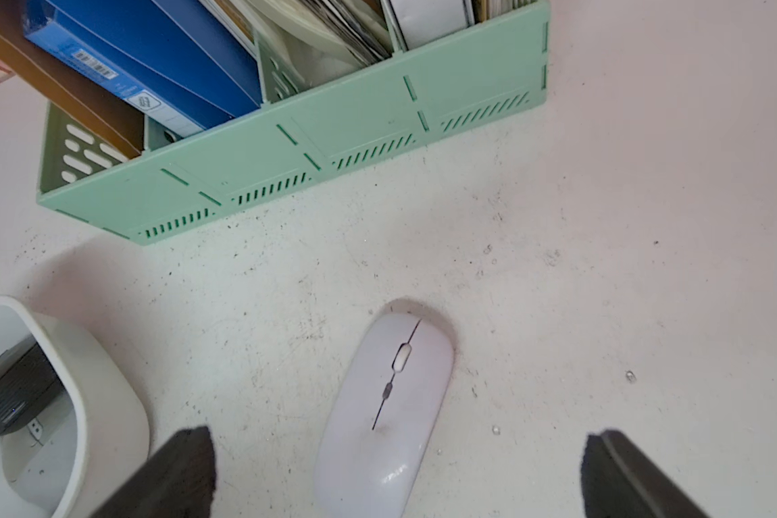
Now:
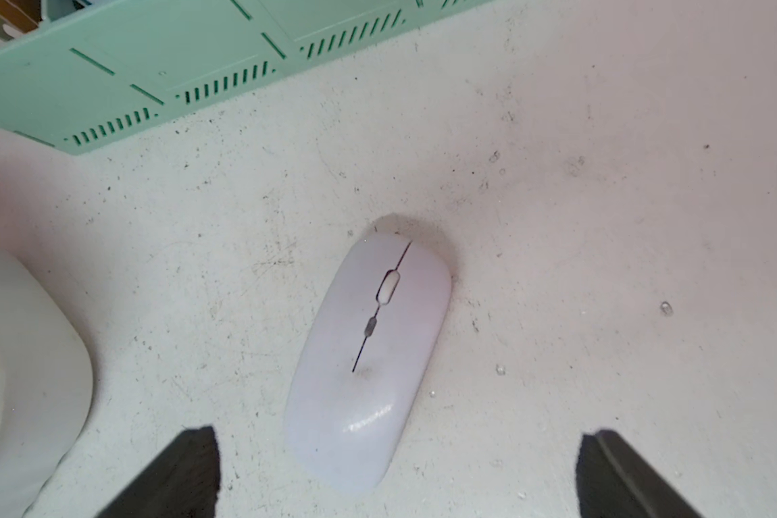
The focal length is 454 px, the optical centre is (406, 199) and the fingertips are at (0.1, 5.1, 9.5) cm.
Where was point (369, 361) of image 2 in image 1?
[386, 420]
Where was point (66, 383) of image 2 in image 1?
[131, 441]
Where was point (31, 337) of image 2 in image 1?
[107, 400]
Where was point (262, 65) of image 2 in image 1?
[301, 175]
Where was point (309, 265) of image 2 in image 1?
[336, 339]
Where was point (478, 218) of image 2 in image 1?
[475, 300]
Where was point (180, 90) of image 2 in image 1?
[235, 195]
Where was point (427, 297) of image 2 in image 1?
[433, 366]
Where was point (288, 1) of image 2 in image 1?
[326, 131]
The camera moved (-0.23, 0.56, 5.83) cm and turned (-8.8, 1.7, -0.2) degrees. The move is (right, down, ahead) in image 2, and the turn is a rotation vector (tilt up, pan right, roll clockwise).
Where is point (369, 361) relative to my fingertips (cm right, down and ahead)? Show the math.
Match in image 1: (386, 420)
Lens distortion: small, but non-square pixels can throw off triangulation
Estimated depth ≈ 20.4 cm
Right of the camera ≈ -1.7 cm
Down from the camera ≈ 6.8 cm
Offset = (right, down, depth) − fingertips = (-1.7, 6.8, 20.4) − (0.1, 5.1, 9.5) = (-1.8, 1.7, 10.9) cm
Between the fingers? no
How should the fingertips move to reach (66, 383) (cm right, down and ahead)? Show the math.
Match in image 1: (131, 441)
Lens distortion: small
Without the rotation = (131, 441) rotated by (8.8, -1.7, 0.2) degrees = (131, 360)
Disparity in x = 131 − 66 = 65 px
Pixels from centre = 131 − 406 = -275 px
Depth = (focal length × move right − pixels from centre × move ahead) ÷ disparity = (454 × (-0.23) − (-275) × 5.83) ÷ 65 = (-104.42 − (-1603.25)) ÷ 65 = 1498.83 ÷ 65 = 23.1 cm
Right of the camera ≈ -17.3 cm
Down from the camera ≈ 8.7 cm
Offset = (right, down, depth) − fingertips = (-17.3, 8.7, 23.1) − (0.1, 5.1, 9.5) = (-17.4, 3.6, 13.6) cm
Between the fingers? no
